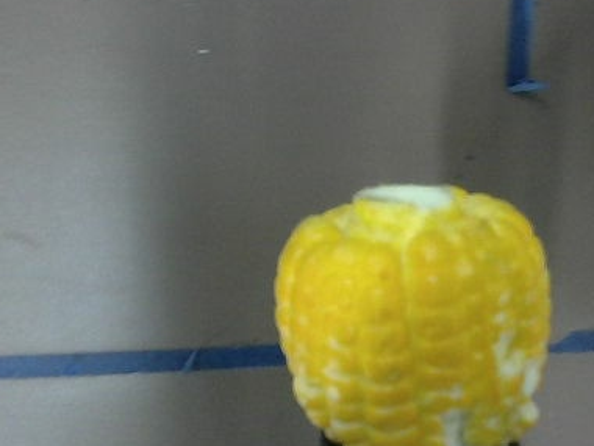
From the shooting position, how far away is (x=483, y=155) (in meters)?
0.317

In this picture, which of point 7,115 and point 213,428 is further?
point 213,428

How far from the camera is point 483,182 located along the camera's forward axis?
31.9 centimetres

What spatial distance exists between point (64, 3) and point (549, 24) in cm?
20.6

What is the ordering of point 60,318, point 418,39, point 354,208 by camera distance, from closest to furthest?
point 354,208 → point 418,39 → point 60,318

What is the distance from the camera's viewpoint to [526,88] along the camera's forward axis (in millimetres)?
311

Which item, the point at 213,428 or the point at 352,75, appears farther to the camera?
the point at 213,428

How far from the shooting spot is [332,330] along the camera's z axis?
134mm

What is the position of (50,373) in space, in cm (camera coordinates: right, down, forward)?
(-10.7, 6.5, 33.1)

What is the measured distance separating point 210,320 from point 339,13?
0.478ft

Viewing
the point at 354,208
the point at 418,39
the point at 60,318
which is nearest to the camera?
the point at 354,208

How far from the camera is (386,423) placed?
133 millimetres

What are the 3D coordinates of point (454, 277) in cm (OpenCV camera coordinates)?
(2.8, 1.0, 12.9)

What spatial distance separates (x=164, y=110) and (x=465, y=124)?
0.130 metres

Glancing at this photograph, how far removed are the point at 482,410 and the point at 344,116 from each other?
0.196m

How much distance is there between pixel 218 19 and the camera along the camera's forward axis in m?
0.304

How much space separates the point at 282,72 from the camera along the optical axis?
0.309m

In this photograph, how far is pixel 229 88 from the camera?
0.310 metres

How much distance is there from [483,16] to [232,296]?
165 millimetres

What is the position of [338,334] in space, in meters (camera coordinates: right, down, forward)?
(0.008, 0.020, 0.133)

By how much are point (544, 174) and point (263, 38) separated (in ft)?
0.455

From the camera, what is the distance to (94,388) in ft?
1.093

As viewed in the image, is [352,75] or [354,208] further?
[352,75]
